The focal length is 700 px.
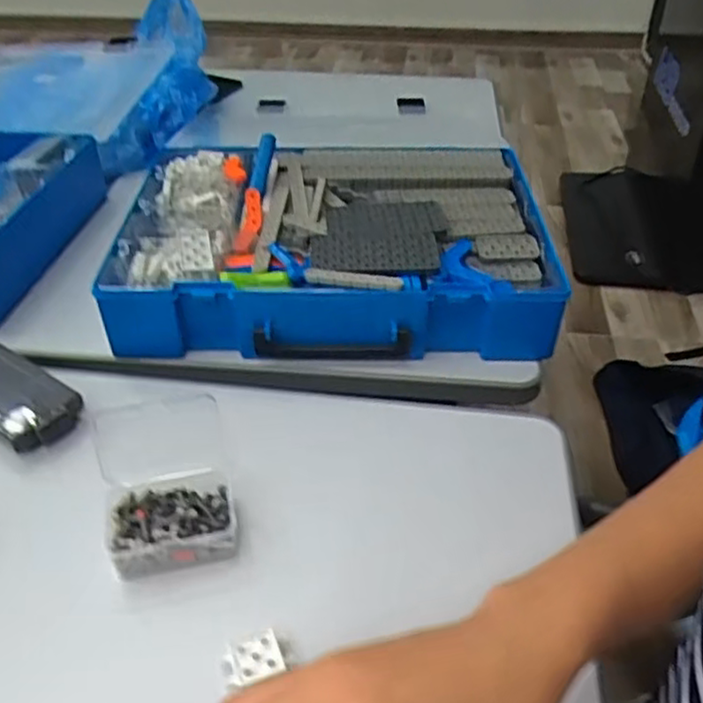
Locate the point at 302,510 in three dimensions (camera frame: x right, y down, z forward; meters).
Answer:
(-0.032, 0.104, 0.461)

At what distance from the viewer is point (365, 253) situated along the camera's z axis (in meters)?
0.55

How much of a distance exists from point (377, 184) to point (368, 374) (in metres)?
0.20

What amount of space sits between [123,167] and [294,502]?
525 mm

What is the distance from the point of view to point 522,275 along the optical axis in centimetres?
56.1

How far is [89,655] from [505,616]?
0.793 feet

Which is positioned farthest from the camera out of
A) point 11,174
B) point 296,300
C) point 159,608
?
point 11,174

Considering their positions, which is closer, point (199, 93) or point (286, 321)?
point (286, 321)

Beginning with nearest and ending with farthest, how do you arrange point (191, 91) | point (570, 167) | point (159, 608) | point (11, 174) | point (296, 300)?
1. point (159, 608)
2. point (296, 300)
3. point (11, 174)
4. point (191, 91)
5. point (570, 167)

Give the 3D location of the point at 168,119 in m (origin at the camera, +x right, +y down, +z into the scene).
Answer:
(-0.214, -0.271, 0.820)

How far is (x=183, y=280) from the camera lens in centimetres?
54.1

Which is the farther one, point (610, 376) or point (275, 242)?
point (610, 376)

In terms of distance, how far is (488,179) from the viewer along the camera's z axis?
662 mm

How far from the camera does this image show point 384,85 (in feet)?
3.33

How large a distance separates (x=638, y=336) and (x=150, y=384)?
1241 millimetres

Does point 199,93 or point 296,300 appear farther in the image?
point 199,93

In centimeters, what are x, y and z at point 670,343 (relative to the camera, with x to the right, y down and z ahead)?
(68.7, -1.6, 151.2)

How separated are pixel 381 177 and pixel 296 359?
0.21 meters

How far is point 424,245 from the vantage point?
0.56 m

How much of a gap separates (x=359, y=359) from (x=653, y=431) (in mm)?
530

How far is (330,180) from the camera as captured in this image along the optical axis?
65.1 cm

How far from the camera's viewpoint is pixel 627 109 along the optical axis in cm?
246.7

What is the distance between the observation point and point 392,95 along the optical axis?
102.2cm
